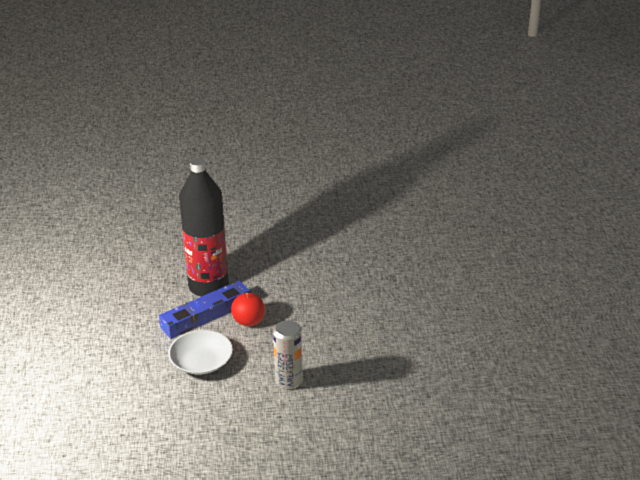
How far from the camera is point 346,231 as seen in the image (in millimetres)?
2463

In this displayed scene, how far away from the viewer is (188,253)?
2.220 meters

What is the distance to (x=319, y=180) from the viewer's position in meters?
2.644

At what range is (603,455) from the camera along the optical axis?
1892 mm

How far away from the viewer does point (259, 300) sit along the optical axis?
217.0 cm

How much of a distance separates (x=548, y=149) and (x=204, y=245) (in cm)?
103.3

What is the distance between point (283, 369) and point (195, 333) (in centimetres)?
23.0

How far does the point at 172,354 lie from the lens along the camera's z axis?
2.090m

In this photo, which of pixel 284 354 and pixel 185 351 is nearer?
pixel 284 354

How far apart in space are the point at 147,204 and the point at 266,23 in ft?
3.514

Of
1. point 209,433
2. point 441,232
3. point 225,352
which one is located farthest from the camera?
point 441,232

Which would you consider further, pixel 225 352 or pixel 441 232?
pixel 441 232

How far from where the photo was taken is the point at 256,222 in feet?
8.192

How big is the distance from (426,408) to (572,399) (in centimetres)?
27.8

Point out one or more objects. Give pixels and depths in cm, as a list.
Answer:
- bowl (200, 351): 212.3 cm
- bottle (203, 231): 217.1 cm

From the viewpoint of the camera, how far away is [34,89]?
3.056m

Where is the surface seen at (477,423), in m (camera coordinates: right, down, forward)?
(0.290, 0.338, 1.959)

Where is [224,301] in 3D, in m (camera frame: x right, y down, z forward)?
(-0.198, 0.127, 2.200)
